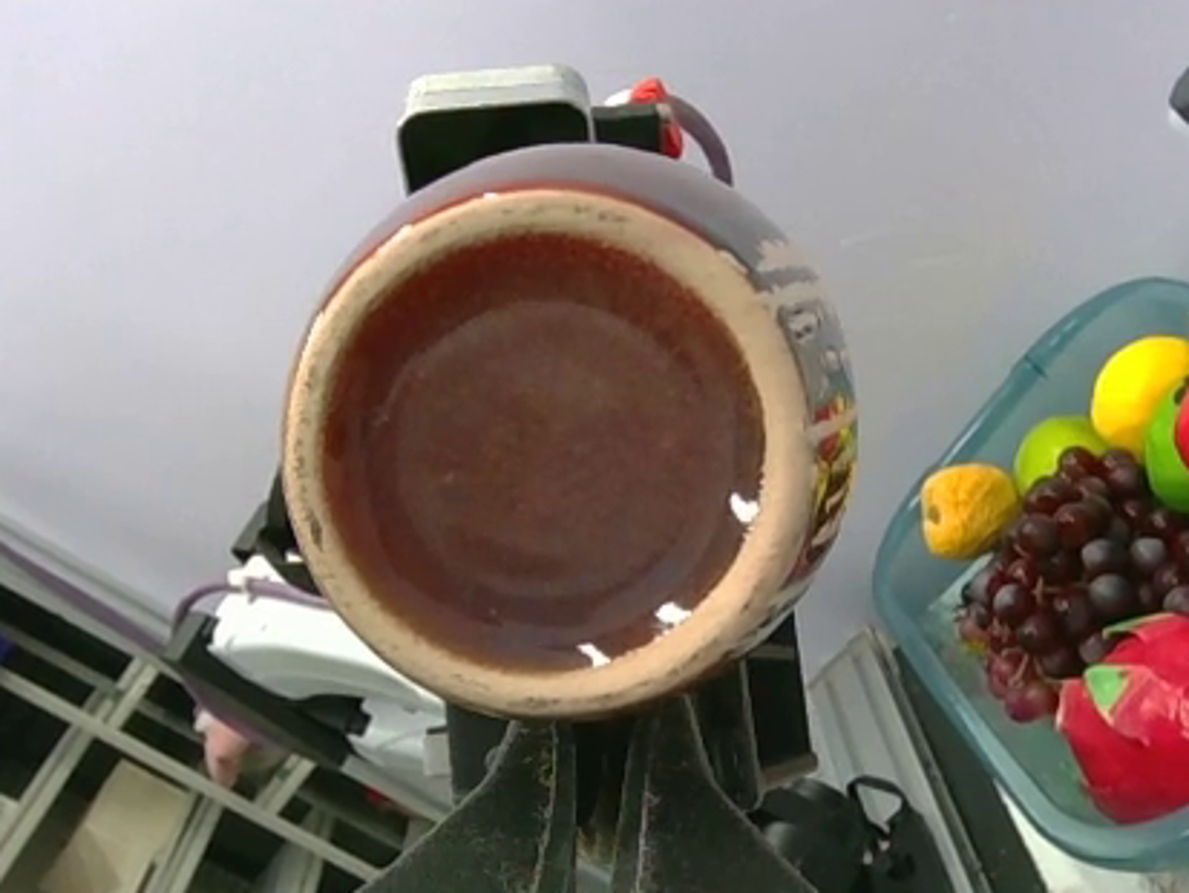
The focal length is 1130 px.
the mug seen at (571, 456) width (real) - 2.1 in
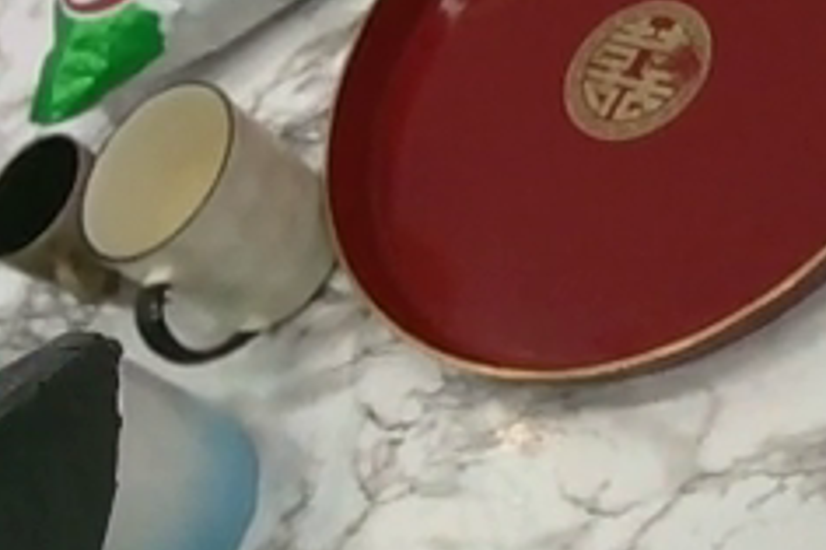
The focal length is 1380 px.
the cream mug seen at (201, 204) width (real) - 3.5 in
